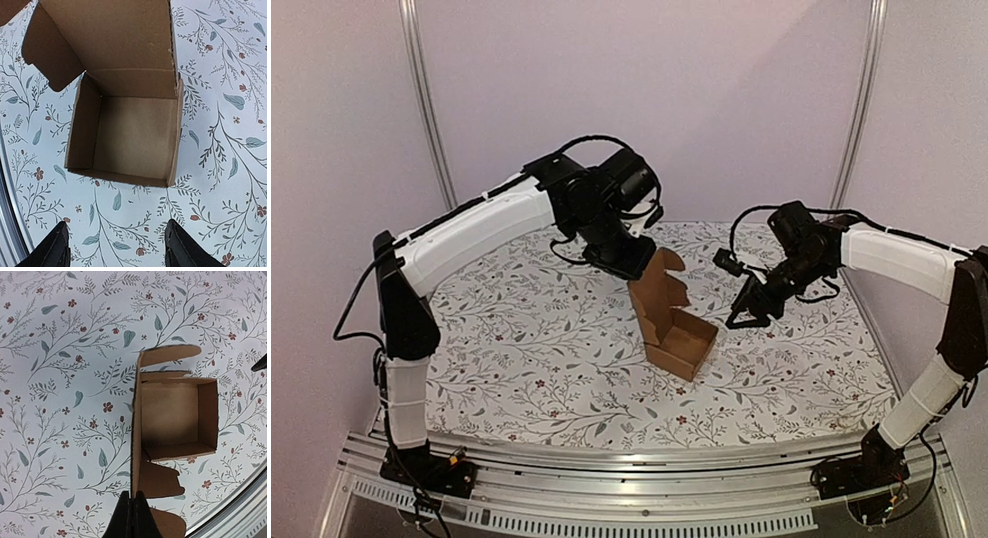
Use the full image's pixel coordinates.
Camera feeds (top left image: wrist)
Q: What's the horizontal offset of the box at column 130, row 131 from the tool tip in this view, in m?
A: Right by 0.020 metres
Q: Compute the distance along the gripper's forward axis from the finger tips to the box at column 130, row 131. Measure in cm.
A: 15.3 centimetres
